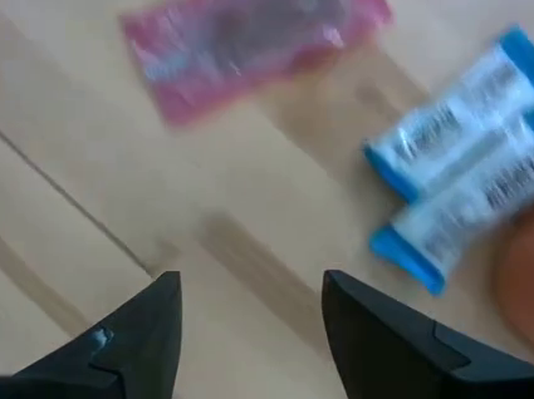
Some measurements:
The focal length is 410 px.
Q: Is the arm lined up on the pink shiny wrapped sweet at x=250, y=47, give or take 40 millimeters? (Y/N)
A: N
Q: Would the gripper still be short of the pink shiny wrapped sweet at x=250, y=47 after advancing 57 millimeters in the direction it points? (Y/N)
A: Y
